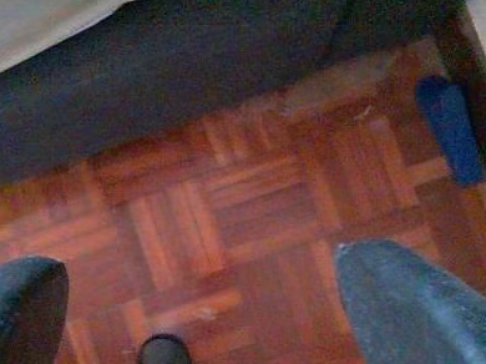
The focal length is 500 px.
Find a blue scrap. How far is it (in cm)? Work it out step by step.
Location: (449, 129)
Endpoints: (433, 76), (466, 186)
Span in the image = sqrt((466 - 433)^2 + (186 - 76)^2) = 115 px
Real span ≈ 15.5 cm
Distance = focal length * real span / span in the image = 500 * 15.5 / 115 = 67.4 cm
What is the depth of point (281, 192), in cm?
66.7
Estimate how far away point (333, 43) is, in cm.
56.5
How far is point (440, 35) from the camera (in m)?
0.665
